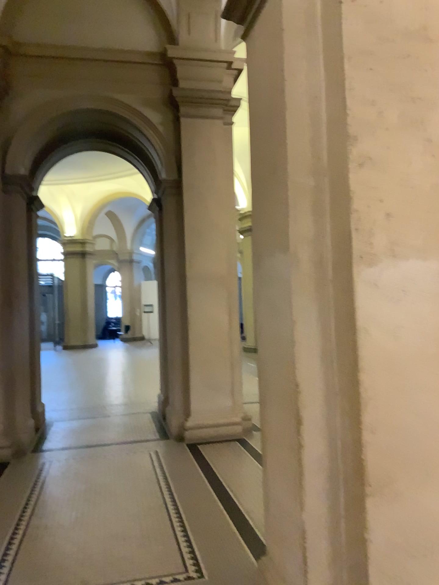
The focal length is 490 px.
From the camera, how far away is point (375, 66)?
200 centimetres

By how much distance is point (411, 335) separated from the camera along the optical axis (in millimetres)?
1986

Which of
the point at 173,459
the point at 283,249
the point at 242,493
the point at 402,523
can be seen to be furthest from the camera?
the point at 173,459

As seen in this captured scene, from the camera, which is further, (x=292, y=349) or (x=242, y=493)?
(x=242, y=493)

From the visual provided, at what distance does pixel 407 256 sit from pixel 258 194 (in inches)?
29.8

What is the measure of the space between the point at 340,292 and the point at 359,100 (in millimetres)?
788

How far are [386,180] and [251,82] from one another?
0.83 metres

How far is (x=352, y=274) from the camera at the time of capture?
1957 millimetres

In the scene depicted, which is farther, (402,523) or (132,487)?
(132,487)

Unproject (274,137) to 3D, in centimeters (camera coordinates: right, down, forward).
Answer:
(26, -70, 229)

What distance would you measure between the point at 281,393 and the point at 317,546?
0.64 metres

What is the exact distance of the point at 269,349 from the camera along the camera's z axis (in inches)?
92.3

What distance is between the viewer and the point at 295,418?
2.08 meters

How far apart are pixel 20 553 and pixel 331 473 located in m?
2.28

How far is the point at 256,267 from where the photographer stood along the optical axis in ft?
7.95

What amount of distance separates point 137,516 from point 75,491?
2.55 ft

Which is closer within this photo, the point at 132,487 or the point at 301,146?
the point at 301,146

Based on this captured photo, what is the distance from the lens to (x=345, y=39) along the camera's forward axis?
6.45 feet

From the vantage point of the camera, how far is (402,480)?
1.95 metres

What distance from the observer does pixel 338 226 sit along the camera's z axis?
2023 millimetres

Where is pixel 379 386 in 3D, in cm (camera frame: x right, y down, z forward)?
(64, 40, 194)

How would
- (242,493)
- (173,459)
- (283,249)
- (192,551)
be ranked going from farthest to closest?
(173,459) > (242,493) > (192,551) > (283,249)

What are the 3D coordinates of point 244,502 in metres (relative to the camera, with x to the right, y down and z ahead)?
(0.21, 1.71, 3.85)
